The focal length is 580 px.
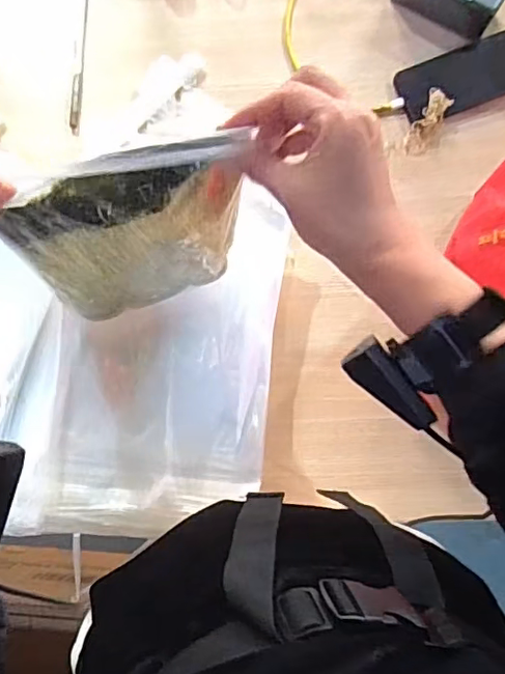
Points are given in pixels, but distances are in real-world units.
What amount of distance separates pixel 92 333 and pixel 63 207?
258 mm

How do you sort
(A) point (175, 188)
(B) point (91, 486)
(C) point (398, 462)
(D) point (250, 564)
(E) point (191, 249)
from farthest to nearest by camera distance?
1. (C) point (398, 462)
2. (B) point (91, 486)
3. (E) point (191, 249)
4. (A) point (175, 188)
5. (D) point (250, 564)

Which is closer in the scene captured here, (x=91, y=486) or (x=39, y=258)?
(x=39, y=258)

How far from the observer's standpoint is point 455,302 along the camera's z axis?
36.9 centimetres

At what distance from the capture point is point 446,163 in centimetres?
79.0

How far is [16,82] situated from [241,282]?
42.3 centimetres

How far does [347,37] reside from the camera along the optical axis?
817mm

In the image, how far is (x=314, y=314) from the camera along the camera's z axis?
0.733 meters

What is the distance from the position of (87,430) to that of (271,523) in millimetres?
279

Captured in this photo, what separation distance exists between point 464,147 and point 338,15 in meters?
0.238

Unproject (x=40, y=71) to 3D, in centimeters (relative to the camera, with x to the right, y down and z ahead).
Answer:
(-28.1, -34.6, 78.5)

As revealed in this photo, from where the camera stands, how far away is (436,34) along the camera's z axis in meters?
0.819

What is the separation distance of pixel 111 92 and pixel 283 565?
0.655 m

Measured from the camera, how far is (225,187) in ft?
1.442

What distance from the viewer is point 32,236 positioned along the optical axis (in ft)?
1.294

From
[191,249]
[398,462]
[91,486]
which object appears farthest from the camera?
[398,462]

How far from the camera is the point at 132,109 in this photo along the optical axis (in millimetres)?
775

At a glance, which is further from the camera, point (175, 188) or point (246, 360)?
point (246, 360)

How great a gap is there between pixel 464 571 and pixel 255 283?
35.2cm

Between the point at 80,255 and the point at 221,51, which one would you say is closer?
the point at 80,255

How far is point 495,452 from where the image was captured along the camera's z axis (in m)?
0.363

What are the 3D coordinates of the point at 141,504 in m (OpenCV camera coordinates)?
(-0.114, 0.173, 0.575)

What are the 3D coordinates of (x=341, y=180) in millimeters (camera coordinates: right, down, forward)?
(51, -91, 371)
